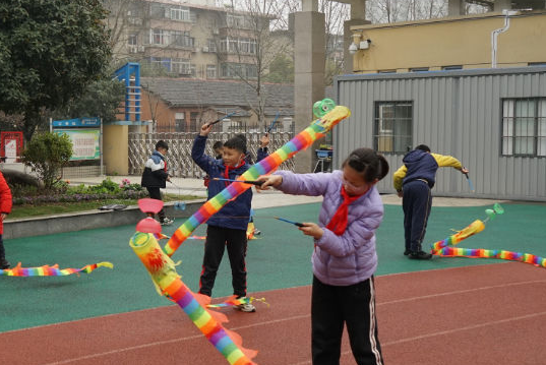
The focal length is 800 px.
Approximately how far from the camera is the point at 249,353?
561cm

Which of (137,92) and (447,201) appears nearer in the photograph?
(447,201)

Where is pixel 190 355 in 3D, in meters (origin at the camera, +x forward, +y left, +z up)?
(6.84, 0.72, -1.49)

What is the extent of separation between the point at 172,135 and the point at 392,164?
9.93 meters

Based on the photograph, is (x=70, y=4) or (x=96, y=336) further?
(x=70, y=4)

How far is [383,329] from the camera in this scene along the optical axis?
7.95m

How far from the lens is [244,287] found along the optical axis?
870 centimetres

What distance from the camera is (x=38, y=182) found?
1951 cm

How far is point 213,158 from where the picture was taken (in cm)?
1107

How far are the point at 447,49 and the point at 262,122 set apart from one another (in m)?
15.3

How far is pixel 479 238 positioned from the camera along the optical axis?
15018 millimetres

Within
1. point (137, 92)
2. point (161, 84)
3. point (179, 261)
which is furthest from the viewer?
point (161, 84)

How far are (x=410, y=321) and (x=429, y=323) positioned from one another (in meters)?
0.19

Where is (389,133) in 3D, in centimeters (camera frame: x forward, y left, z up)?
(2346, -324, 139)

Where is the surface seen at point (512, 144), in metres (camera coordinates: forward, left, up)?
(21.71, -6.06, 0.97)

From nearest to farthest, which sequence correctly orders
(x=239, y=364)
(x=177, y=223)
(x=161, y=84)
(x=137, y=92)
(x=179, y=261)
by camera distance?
(x=239, y=364) → (x=179, y=261) → (x=177, y=223) → (x=137, y=92) → (x=161, y=84)

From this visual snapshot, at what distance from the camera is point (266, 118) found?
47526 millimetres

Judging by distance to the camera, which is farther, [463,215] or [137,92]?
[137,92]

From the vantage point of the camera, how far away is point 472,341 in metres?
7.67

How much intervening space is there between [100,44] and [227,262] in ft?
26.5

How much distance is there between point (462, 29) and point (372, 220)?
20.7 m

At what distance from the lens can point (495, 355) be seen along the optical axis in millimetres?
7192

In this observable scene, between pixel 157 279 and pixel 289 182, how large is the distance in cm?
102
